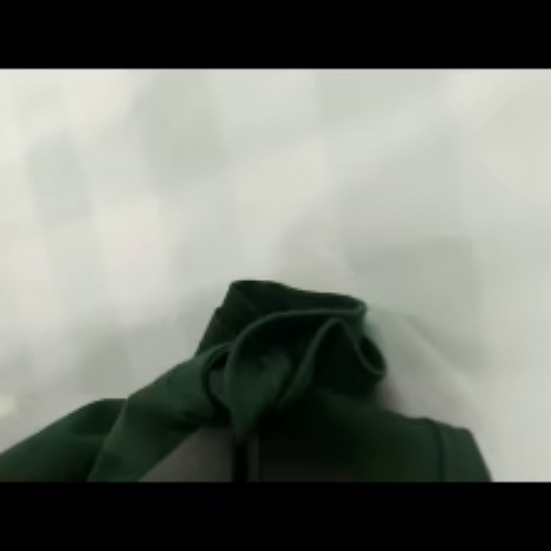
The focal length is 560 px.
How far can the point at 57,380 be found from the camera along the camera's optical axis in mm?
293

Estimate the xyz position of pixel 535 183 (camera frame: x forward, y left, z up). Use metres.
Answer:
(0.146, -0.076, 0.032)

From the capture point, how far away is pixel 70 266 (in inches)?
10.50

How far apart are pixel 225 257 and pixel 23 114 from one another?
0.13m

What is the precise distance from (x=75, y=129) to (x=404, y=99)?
146 millimetres

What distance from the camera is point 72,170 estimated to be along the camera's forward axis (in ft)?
0.82

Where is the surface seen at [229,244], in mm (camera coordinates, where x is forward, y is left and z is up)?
(208, 3, 23)

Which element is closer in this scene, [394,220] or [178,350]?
[394,220]

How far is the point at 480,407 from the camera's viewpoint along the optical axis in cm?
16.5

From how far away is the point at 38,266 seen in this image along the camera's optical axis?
0.923ft

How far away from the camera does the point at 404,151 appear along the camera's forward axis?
0.536ft

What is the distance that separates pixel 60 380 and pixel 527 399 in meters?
0.22

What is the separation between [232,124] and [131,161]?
2.07 inches

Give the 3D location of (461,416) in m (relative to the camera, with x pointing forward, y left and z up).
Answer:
(0.169, -0.067, -0.033)

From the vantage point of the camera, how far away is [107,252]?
0.818 feet

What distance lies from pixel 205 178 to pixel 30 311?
0.14m

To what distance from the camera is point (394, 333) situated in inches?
6.97

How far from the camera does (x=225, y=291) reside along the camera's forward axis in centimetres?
21.5

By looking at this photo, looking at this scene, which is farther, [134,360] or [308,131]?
[134,360]

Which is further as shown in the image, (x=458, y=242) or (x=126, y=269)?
(x=126, y=269)
